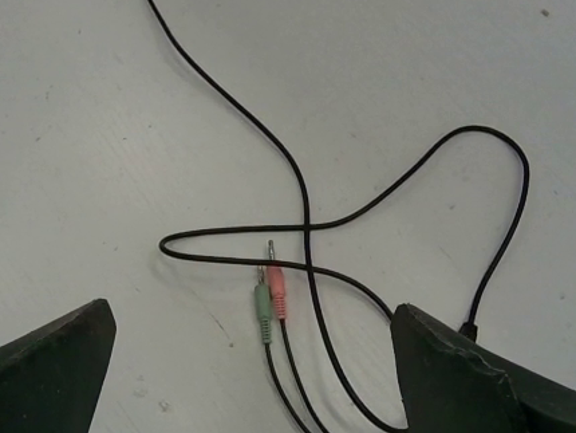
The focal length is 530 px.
Which one's nearer, the green plug @ (267, 314) or the spot at pixel (568, 412)?
The spot at pixel (568, 412)
Which one's nearer, the spot at pixel (382, 235) or the spot at pixel (16, 6)?
The spot at pixel (382, 235)
Which one's nearer, the spot at pixel (98, 59) or the spot at pixel (450, 333)?
The spot at pixel (450, 333)
Which one's nearer, the spot at pixel (31, 32) or the spot at pixel (212, 232)?
The spot at pixel (212, 232)
Based on this photo, what's the distance between the green plug @ (267, 314) and the spot at pixel (31, 32)?
Approx. 26.5 centimeters
